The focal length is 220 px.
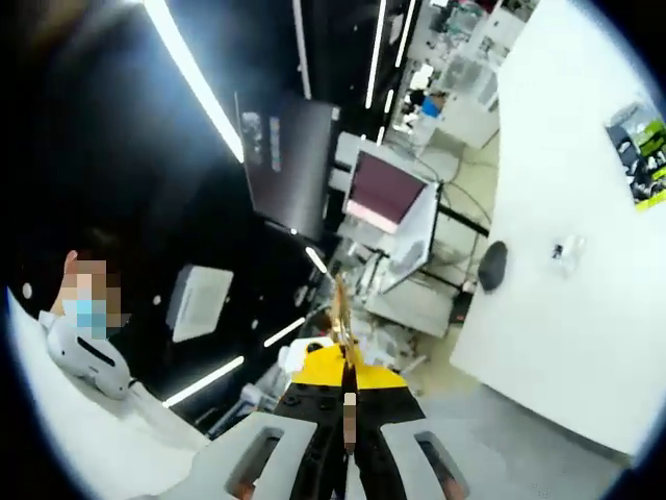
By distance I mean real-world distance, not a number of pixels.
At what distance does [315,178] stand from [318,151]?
0.355 feet

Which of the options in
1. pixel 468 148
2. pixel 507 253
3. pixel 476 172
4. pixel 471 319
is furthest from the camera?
pixel 468 148

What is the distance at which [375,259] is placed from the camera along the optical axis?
1.401 m

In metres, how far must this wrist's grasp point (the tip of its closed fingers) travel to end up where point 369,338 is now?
1.873

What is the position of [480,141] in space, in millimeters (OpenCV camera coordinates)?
(1642, -1481, 2071)

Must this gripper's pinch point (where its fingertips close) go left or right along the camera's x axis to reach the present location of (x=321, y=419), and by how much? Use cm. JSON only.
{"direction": "left", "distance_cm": 2.0}

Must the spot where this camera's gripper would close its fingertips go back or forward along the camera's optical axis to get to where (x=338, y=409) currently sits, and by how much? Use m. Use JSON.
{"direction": "back", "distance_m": 0.061}

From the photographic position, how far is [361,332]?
1920mm

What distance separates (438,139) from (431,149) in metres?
0.221

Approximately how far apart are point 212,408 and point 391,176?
5.137m

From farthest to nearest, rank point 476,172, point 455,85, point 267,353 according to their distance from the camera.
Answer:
point 267,353 > point 476,172 > point 455,85

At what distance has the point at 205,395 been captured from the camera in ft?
10.075

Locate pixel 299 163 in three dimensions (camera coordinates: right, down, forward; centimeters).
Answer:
(-14.8, -30.1, 62.0)

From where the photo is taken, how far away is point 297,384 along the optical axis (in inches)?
3.09

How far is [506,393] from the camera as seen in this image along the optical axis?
0.198 m

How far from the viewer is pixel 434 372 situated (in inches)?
62.91

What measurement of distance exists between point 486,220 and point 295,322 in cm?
466.5

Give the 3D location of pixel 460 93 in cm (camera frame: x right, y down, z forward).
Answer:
(99.0, -147.0, 132.4)

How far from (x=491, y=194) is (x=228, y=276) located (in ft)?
10.288

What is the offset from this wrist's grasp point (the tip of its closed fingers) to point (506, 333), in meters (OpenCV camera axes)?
(0.232, 0.056, 0.133)

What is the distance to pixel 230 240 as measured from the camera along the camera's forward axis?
2.666m

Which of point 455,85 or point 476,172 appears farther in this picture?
point 476,172

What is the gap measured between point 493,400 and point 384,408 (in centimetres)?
29.5

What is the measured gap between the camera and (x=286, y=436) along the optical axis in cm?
4.8

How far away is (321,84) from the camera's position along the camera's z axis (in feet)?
8.891

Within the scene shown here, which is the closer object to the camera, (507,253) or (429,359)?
(507,253)

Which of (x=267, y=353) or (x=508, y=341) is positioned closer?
(x=508, y=341)
